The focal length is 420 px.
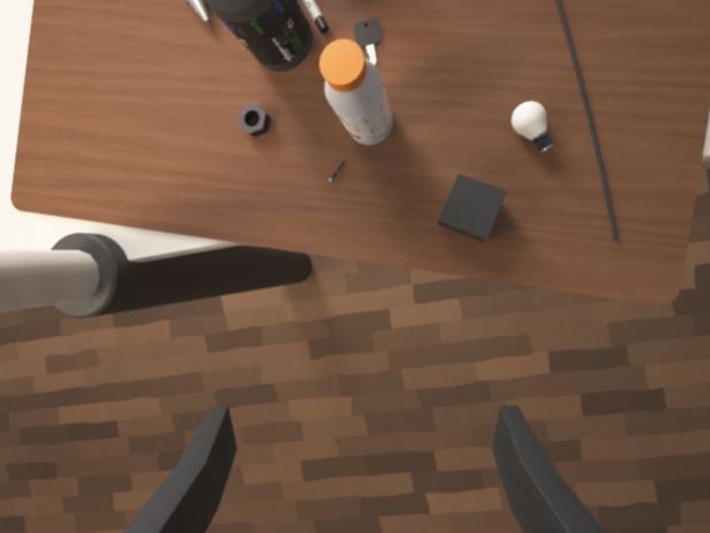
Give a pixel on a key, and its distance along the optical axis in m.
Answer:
(368, 36), 0.391 m

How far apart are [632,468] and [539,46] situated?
1.010 metres

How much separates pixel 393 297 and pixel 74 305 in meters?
0.737

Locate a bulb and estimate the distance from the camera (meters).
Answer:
(533, 124), 0.344 meters

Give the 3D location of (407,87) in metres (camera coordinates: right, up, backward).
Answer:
(0.049, 0.167, -0.388)

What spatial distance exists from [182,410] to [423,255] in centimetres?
104.9

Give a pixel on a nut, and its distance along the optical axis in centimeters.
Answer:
(249, 115), 41.1 centimeters

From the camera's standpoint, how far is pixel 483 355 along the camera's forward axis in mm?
1022

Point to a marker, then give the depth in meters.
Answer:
(195, 1), 0.411 meters

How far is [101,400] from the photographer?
48.42 inches

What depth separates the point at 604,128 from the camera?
356mm

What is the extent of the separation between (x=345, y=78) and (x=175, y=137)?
9.47 inches

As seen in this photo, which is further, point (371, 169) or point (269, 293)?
point (269, 293)

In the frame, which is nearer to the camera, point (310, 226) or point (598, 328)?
point (310, 226)

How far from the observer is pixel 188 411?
1177 millimetres

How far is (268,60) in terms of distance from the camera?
389mm

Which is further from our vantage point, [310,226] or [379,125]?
[310,226]

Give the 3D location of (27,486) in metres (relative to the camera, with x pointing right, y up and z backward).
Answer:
(-0.993, -0.665, -1.283)

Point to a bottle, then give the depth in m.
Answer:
[356, 92], 0.292 m

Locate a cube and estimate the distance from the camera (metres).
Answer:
(471, 207), 0.338 metres

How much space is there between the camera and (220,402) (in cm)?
115.8

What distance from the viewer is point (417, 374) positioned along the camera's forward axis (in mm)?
1053

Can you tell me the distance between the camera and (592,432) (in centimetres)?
97.7
